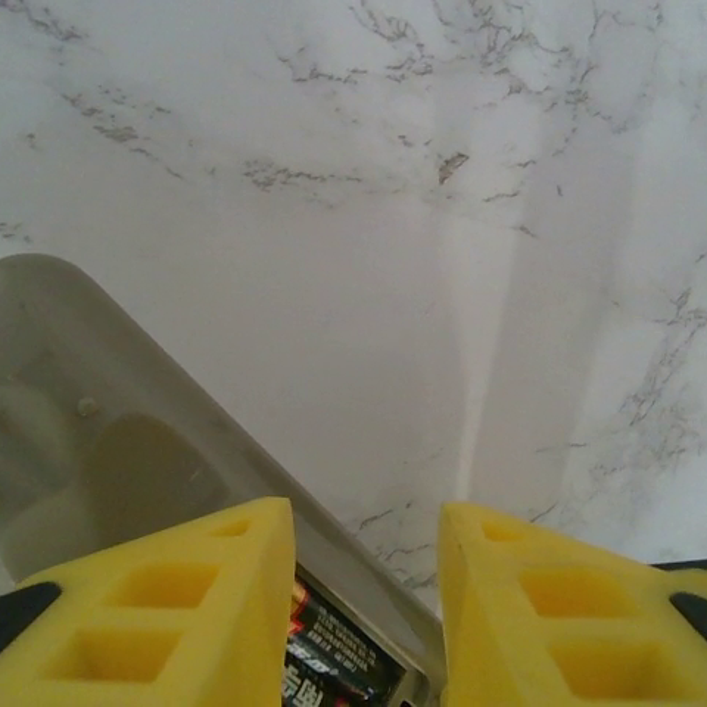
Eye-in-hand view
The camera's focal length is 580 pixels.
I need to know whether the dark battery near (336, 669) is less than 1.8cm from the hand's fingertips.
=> No
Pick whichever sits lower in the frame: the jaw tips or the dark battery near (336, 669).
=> The dark battery near (336, 669)
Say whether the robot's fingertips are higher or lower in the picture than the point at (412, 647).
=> Higher
